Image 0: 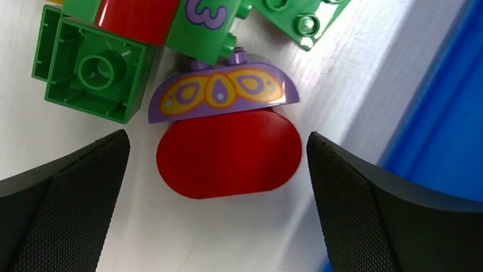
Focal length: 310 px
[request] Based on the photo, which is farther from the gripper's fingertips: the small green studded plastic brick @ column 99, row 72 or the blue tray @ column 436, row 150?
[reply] The blue tray
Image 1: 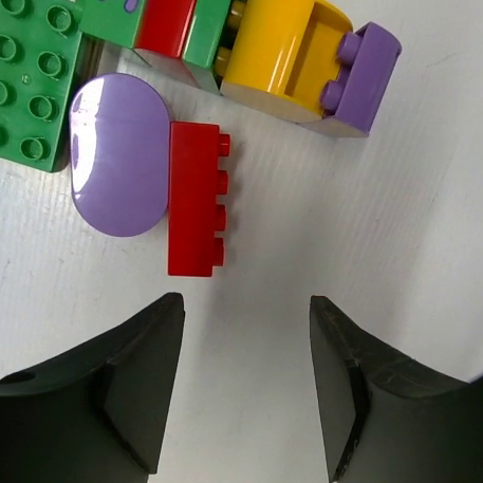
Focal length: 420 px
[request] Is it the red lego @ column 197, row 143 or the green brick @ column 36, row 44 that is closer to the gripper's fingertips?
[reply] The red lego
